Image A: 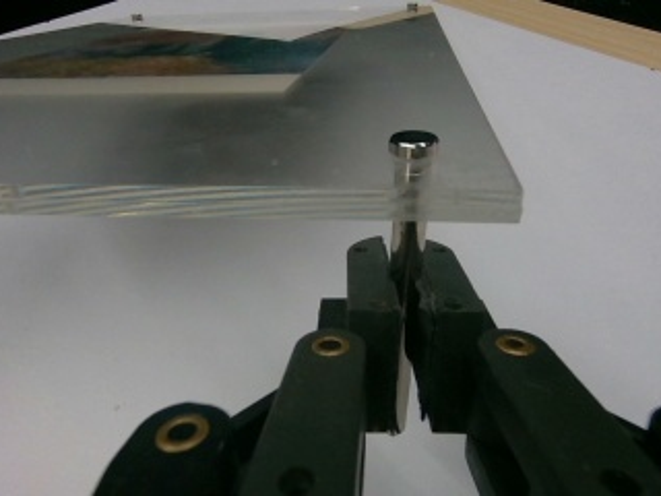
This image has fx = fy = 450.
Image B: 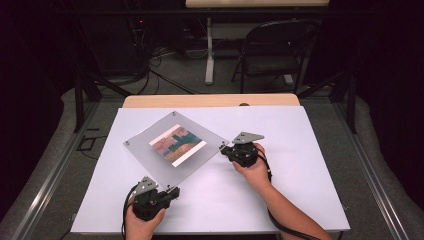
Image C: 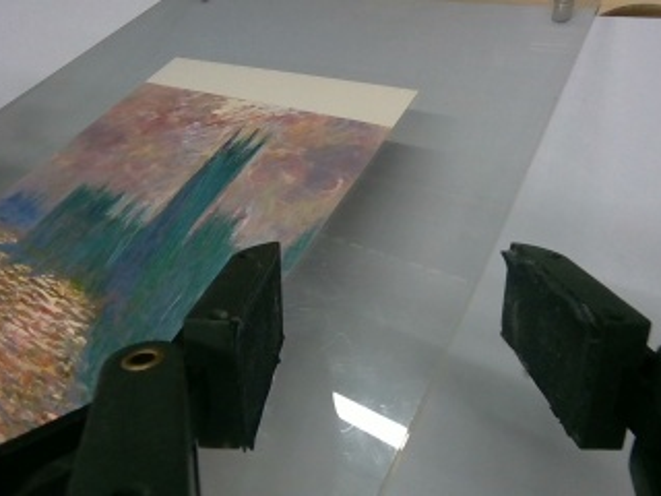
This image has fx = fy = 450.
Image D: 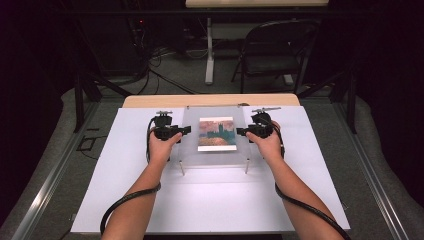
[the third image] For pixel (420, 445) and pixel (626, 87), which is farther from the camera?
pixel (626, 87)
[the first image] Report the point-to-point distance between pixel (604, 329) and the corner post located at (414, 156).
roughly 118 millimetres
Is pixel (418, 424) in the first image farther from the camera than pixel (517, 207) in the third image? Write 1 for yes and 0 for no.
0
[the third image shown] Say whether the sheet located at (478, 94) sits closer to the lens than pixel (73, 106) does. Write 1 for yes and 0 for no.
1
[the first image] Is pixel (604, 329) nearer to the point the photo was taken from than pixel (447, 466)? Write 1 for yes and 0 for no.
0
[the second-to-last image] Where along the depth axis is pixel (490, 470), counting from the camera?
roughly 121 millimetres
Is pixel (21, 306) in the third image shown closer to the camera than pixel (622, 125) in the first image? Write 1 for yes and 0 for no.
1
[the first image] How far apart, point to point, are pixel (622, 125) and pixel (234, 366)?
roughly 223 millimetres
